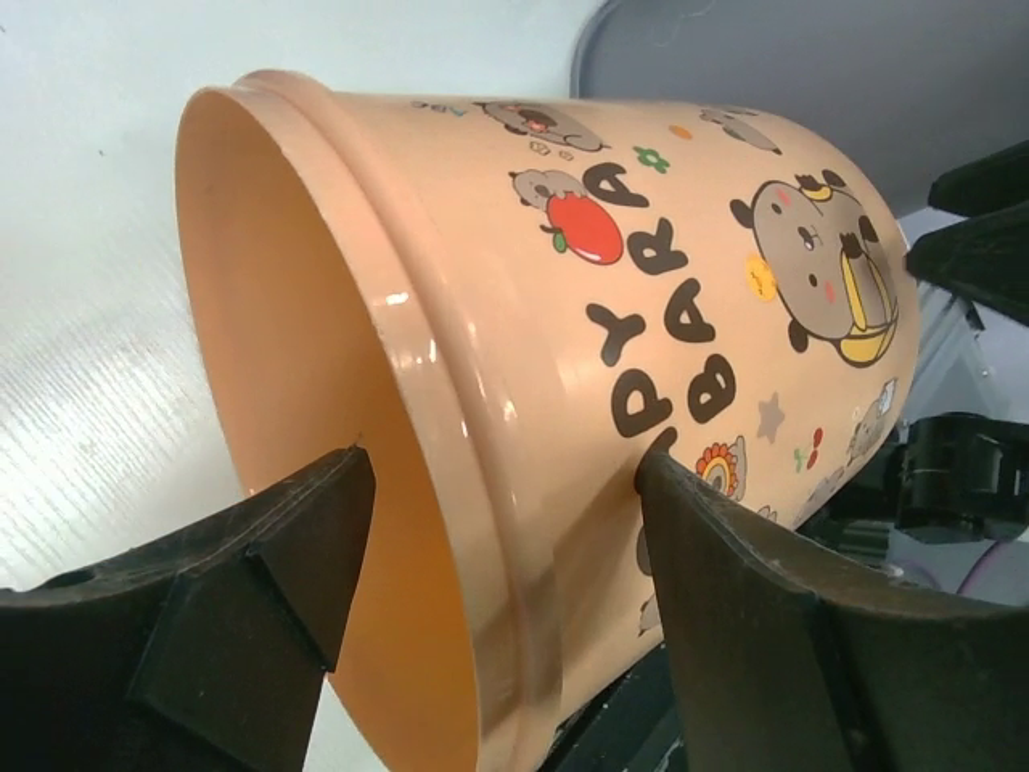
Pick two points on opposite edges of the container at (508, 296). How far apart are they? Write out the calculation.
Physical span ~ 22.4 cm
Opposite edges: (218, 411), (863, 461)
Span in the image = sqrt((863 - 218)**2 + (461 - 411)**2) = 647 px
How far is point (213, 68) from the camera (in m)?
0.320
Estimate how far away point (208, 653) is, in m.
0.074
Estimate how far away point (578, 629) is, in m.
0.135
